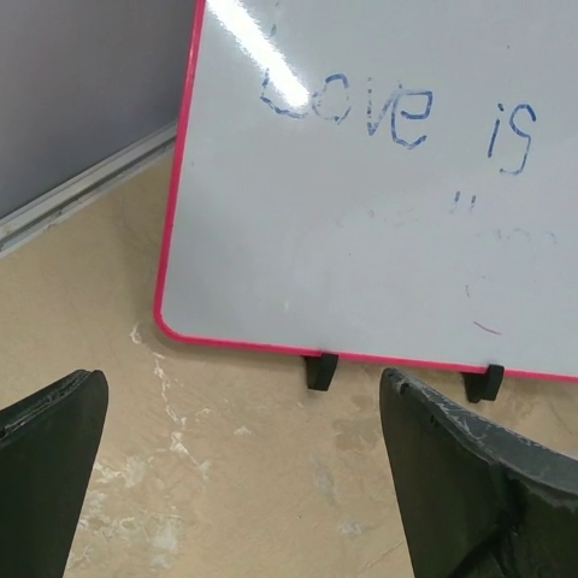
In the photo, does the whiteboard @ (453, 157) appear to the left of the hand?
Nope.

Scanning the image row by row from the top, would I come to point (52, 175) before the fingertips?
Yep.

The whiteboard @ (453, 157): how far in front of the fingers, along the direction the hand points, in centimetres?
22.7 cm.

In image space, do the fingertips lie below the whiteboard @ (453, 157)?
Yep.

